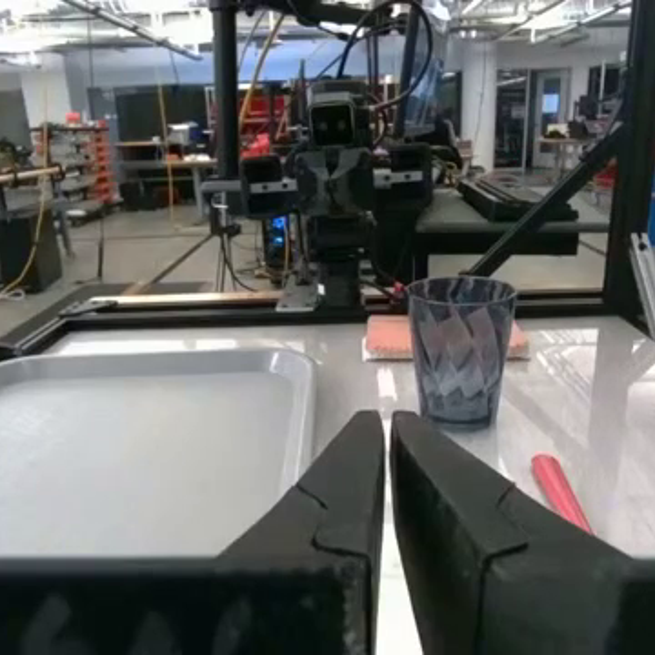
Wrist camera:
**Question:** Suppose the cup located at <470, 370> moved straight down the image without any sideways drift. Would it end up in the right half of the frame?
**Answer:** Yes

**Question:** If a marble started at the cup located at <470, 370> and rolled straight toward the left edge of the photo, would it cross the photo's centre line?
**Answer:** Yes

